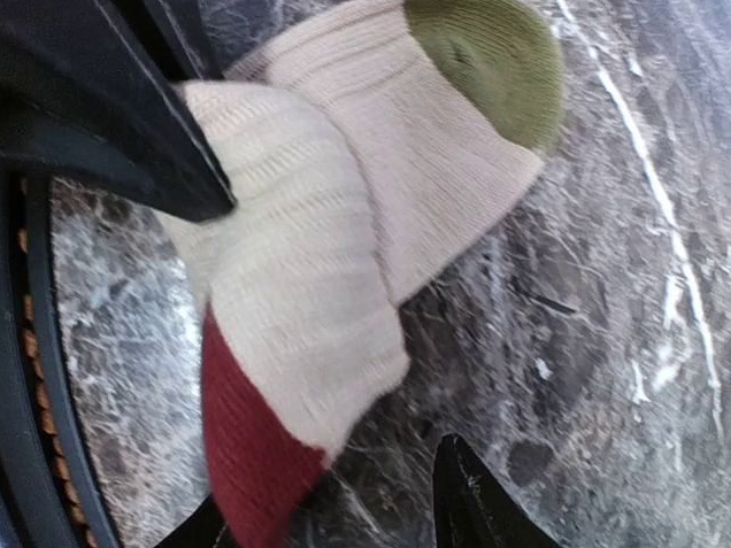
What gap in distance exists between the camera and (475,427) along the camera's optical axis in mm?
103

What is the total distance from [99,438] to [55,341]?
0.100 feet

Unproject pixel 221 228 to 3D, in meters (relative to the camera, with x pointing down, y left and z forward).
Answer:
(-0.009, 0.029, 0.074)

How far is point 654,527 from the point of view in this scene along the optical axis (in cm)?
11.2

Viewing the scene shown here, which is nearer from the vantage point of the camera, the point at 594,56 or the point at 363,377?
the point at 363,377

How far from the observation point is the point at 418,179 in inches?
4.02

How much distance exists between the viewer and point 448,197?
0.103 metres

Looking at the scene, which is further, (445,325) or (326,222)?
(445,325)

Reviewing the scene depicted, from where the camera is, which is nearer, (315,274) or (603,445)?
(315,274)

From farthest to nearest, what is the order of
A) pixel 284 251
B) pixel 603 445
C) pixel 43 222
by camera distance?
pixel 603 445 > pixel 43 222 > pixel 284 251

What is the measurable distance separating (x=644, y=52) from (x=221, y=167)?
0.603ft

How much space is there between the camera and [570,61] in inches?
4.69

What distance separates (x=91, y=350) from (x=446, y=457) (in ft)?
0.317

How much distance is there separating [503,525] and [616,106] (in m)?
0.145

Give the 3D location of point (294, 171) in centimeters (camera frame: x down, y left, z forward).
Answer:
(-1.9, 1.3, 6.9)

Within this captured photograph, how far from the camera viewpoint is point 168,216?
0.277 feet

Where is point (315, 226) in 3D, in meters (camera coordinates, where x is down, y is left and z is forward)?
(-0.008, 0.009, 0.070)

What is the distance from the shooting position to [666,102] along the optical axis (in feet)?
0.416

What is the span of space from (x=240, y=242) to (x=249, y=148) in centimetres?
1.7

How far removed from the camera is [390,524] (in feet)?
0.317

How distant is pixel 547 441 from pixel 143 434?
0.391 ft

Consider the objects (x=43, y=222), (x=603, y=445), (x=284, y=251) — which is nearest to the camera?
(x=284, y=251)

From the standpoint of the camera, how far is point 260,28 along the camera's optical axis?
0.103m
